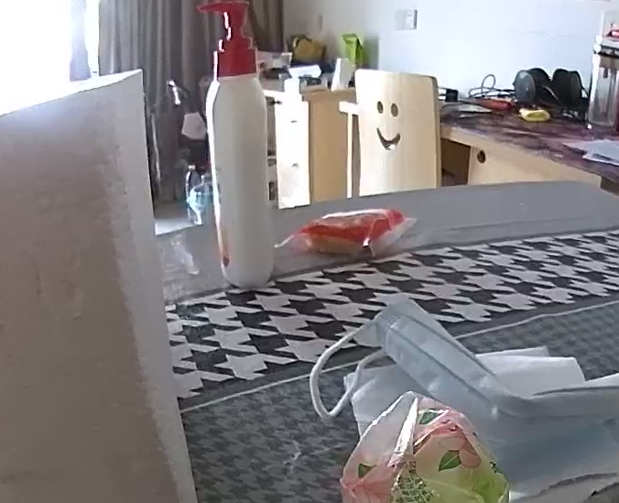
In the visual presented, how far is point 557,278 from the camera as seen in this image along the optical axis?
39.2 cm

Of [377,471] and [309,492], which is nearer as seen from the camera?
[377,471]

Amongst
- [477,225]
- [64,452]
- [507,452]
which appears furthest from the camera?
[477,225]

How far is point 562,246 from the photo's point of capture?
458mm

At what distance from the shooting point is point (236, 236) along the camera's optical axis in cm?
38.8

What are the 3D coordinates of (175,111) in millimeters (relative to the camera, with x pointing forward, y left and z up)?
(3238, 810, 860)

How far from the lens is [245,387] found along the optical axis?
11.32 inches

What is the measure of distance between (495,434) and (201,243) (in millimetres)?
354

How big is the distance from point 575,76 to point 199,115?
2.28m

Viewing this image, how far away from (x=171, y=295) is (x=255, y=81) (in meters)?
0.16

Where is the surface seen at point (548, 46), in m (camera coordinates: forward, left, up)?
(1.559, -0.664, 0.675)

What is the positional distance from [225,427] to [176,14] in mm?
3755

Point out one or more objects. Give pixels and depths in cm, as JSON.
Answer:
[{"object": "red snack packet", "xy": [354, 229], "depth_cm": 43.8}, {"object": "white pump bottle", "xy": [240, 160], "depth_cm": 37.3}]

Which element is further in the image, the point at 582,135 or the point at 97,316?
the point at 582,135

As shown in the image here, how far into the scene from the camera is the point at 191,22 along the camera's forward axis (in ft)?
11.60

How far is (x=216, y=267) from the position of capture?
0.44 meters

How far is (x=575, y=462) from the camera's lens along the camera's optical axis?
19.5 centimetres

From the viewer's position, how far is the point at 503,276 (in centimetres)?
39.8
